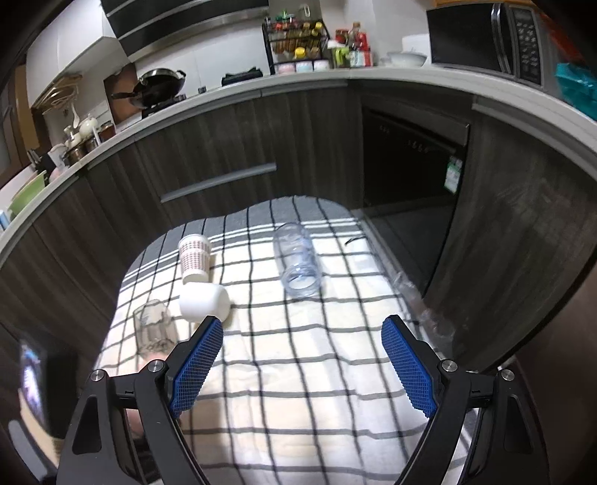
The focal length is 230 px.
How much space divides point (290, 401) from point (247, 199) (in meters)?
0.956

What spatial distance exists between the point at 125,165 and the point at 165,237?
24.02 inches

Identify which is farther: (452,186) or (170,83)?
(170,83)

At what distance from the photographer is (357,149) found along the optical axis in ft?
3.143

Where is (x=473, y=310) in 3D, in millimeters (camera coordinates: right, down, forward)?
(434, 137, 448)

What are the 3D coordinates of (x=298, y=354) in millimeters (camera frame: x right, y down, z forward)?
(-4, 135, 298)

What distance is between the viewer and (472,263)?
1.427ft

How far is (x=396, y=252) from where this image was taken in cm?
89.7

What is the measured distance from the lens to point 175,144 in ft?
2.614

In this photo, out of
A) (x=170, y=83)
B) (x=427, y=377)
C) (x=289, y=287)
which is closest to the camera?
(x=427, y=377)

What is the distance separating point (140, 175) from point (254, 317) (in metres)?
0.964

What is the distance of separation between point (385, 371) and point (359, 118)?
0.966 m

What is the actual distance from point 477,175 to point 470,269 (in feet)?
0.738

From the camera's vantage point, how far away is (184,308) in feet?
1.026

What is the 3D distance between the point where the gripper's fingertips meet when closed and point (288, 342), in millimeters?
205

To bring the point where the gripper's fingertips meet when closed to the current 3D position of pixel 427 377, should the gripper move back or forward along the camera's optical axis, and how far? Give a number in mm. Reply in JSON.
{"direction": "back", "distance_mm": 65}

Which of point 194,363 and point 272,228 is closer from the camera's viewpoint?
point 194,363

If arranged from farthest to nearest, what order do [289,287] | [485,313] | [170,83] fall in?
[170,83], [485,313], [289,287]

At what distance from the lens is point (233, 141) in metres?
0.854

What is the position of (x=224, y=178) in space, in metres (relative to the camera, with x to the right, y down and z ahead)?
(-0.348, -0.355, 0.959)

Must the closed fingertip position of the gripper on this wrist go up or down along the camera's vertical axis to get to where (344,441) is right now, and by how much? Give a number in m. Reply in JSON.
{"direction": "down", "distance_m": 0.175}

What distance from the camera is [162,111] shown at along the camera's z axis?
66.5 cm

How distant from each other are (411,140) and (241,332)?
65.5 centimetres

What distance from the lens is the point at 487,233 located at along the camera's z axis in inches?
14.32

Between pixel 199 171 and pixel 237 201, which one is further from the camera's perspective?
pixel 237 201

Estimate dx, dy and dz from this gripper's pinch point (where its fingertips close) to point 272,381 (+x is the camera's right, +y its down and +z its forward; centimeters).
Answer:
(-4.0, 13.0, 14.1)

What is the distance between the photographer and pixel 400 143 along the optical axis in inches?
24.38
